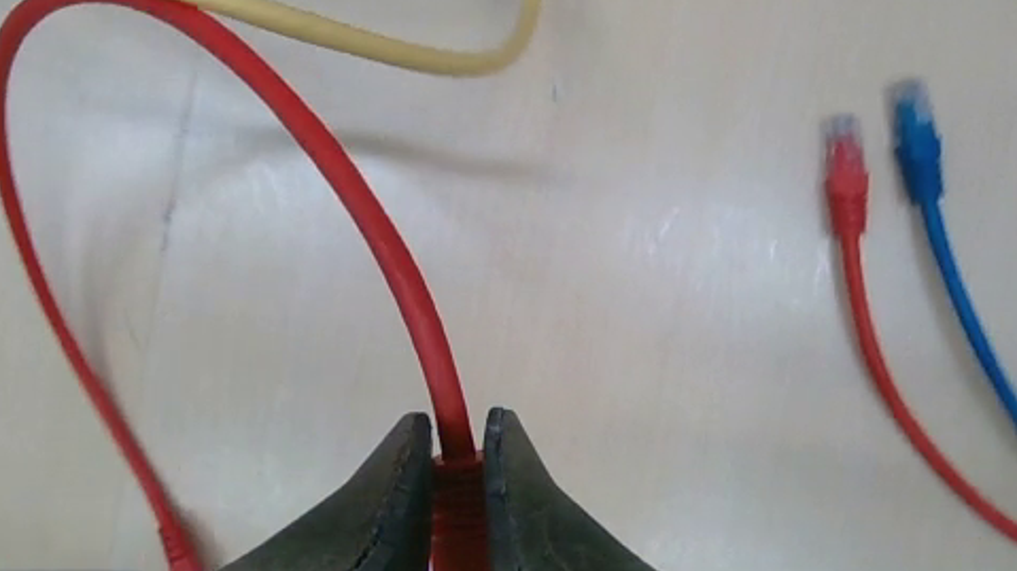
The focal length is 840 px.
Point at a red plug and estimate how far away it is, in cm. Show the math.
Location: (848, 172)
Opposite edges: (844, 115), (849, 238)
Size in pixels = √((849 - 844)² + (238 - 115)²) = 123 px
True size ≈ 4.6 cm
Distance from the camera = focal length × true size / size in pixels = 840 × 4.6 / 123 = 31.4 cm
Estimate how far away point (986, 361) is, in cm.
30.7
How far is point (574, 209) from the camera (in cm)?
31.6
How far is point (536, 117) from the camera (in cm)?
31.4
